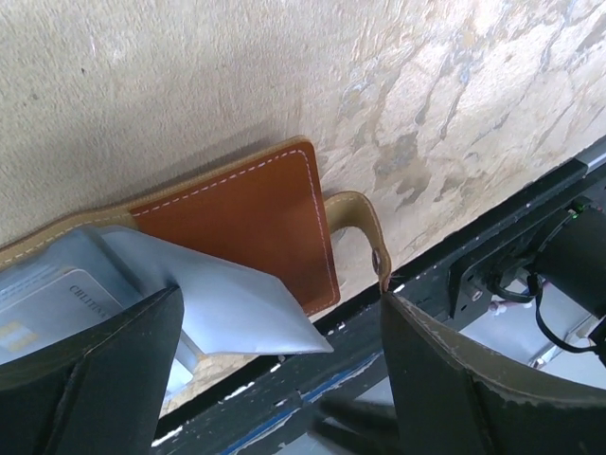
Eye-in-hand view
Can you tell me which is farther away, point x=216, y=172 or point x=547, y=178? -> Farther: point x=547, y=178
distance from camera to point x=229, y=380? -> Roughly 22.6 centimetres.
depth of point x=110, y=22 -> Approximately 9.7 centimetres.
